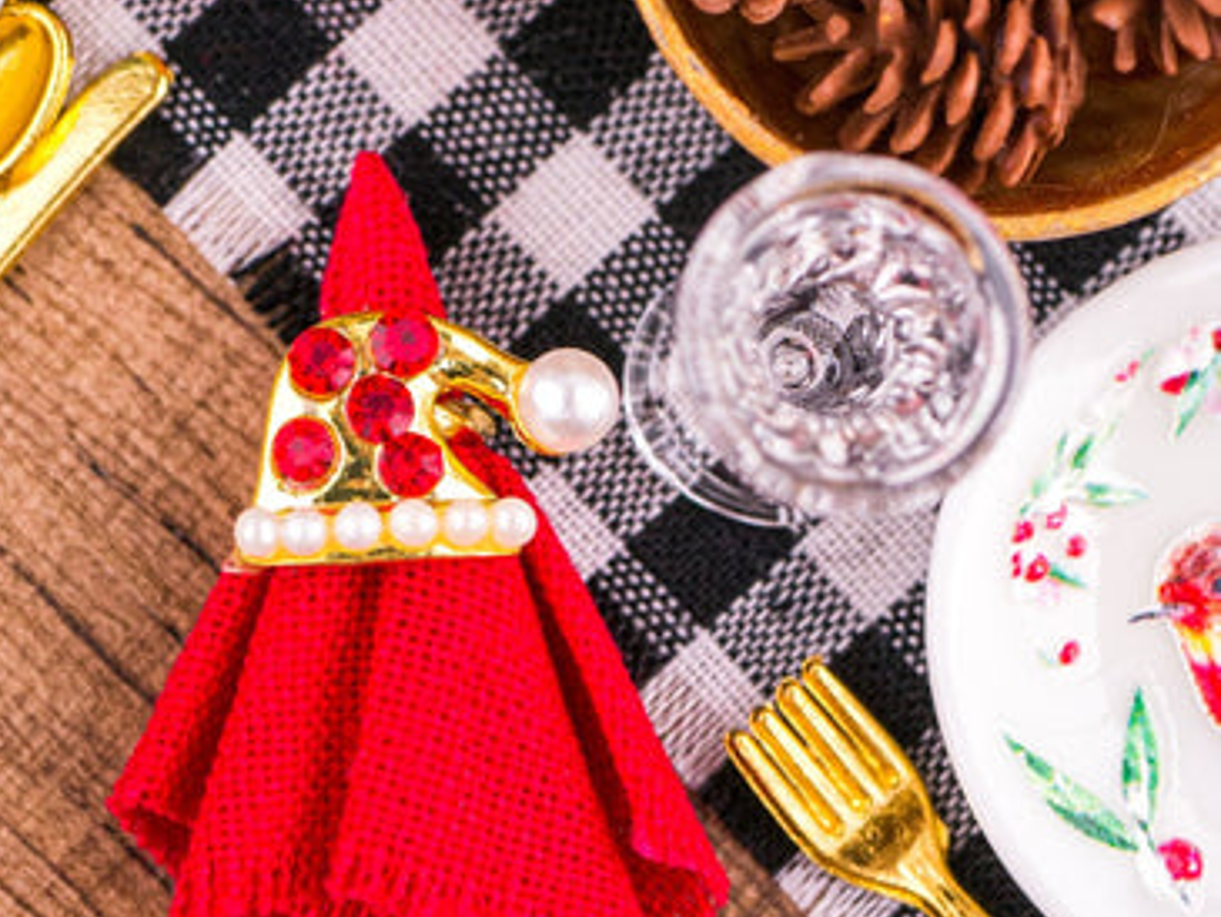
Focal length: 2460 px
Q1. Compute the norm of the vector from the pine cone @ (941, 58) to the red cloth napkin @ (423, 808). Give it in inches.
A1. About 1 inch.

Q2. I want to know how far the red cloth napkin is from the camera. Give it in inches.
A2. About 3 inches.

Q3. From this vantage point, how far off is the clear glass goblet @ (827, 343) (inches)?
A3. About 3 inches.

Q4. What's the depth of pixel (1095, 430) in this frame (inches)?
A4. About 3 inches.

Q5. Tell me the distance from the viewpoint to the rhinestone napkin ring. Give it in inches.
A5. About 3 inches.

